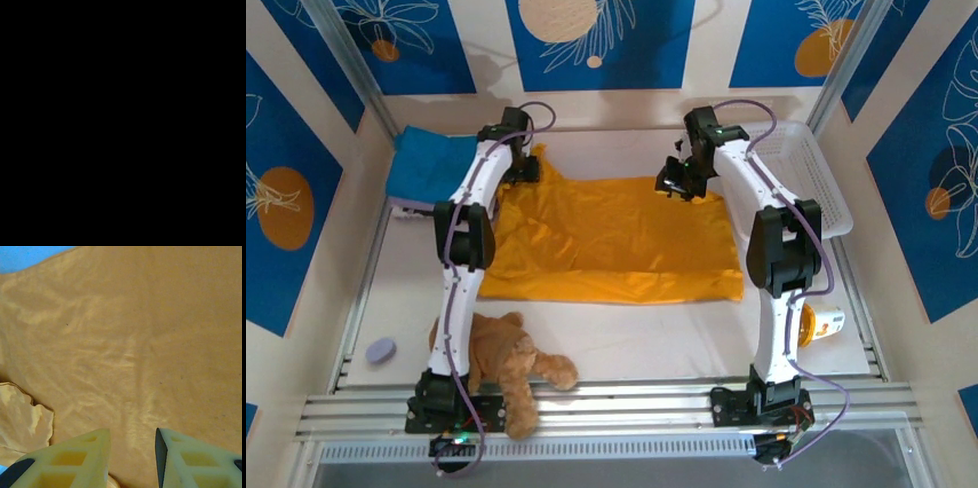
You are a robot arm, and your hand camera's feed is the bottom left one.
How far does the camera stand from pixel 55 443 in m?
0.314

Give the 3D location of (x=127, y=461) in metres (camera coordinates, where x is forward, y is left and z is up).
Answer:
(0.248, -0.009, -0.118)

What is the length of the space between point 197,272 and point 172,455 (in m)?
0.144

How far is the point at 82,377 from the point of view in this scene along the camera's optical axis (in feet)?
0.812

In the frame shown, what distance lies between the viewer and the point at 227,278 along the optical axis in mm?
144

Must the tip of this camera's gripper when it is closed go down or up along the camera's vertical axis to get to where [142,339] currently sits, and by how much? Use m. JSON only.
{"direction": "up", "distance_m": 0.060}

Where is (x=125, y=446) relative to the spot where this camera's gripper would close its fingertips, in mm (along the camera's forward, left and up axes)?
(150, 1, -64)

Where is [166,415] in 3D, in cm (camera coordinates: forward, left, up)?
(20.2, -4.7, -5.0)

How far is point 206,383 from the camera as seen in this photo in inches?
6.80

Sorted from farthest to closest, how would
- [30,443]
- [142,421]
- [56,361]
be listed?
1. [30,443]
2. [56,361]
3. [142,421]

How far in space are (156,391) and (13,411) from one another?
27.6 cm

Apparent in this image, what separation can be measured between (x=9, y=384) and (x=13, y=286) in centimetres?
15.3

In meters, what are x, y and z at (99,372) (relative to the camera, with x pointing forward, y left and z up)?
(0.232, 0.024, -0.007)

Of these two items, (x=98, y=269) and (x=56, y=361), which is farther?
(x=56, y=361)

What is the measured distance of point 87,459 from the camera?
0.210ft

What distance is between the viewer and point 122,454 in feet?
0.819

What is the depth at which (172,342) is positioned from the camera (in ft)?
0.587

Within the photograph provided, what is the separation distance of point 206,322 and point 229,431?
100 mm

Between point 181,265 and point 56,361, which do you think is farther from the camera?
point 56,361

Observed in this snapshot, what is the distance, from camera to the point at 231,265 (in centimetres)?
14.1

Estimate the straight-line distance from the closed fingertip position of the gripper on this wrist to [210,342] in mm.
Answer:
111

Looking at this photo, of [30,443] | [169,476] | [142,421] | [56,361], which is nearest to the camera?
[169,476]

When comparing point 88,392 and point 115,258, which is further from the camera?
point 88,392

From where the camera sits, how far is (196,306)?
161mm

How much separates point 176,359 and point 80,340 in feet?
0.370

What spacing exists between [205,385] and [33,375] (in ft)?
0.779

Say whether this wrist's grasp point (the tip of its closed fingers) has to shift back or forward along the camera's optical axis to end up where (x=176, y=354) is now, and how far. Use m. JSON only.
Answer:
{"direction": "forward", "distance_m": 0.086}
